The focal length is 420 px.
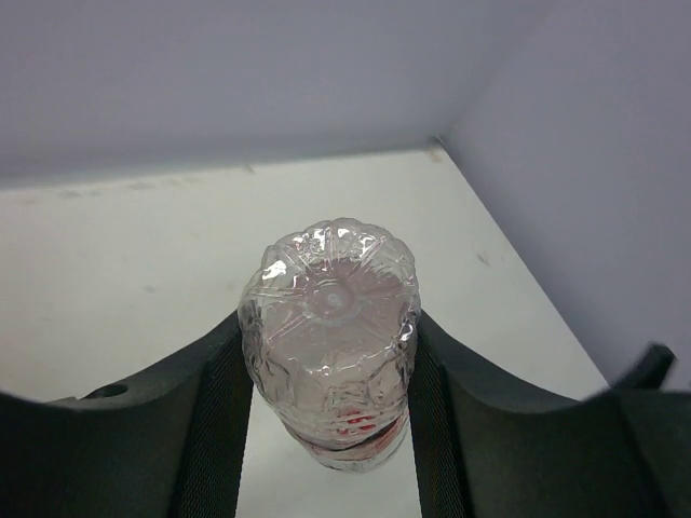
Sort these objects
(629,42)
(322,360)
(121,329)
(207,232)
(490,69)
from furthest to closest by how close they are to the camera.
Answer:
(490,69) > (629,42) > (207,232) > (121,329) > (322,360)

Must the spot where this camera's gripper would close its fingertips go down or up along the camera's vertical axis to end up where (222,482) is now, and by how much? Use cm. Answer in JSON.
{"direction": "down", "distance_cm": 3.0}

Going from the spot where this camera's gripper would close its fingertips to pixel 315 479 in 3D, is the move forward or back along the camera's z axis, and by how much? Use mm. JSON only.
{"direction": "forward", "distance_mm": 293}

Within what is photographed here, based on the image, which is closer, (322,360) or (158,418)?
(158,418)

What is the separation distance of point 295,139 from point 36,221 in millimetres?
365

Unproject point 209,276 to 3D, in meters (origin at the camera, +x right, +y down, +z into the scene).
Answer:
(-0.173, 0.017, 0.510)

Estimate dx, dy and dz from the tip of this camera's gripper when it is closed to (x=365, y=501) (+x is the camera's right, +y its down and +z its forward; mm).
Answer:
(22, 234, 303)

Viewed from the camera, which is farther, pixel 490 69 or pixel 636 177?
pixel 490 69

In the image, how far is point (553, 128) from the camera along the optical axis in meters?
0.754

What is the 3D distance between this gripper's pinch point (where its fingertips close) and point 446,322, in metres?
0.516

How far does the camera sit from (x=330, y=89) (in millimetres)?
613

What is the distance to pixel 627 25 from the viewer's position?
25.19 inches

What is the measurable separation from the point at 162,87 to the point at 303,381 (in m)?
0.489

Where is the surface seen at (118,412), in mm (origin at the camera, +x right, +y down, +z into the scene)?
(-34, 22, 60)

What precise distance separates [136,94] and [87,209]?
0.145m

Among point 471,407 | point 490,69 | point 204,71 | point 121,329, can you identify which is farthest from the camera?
point 490,69

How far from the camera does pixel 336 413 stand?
0.371 ft

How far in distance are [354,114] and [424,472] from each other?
0.650m

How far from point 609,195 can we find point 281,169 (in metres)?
0.549

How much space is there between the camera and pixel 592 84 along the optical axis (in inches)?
27.27

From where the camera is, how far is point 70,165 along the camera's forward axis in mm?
511

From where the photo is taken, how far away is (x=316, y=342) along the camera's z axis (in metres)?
0.111

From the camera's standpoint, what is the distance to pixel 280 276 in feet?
0.416

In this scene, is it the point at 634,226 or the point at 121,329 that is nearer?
the point at 121,329

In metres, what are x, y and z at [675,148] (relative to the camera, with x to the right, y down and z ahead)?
(0.485, -0.171, 0.625)

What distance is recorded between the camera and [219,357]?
10.1 cm

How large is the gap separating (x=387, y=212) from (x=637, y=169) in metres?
0.406
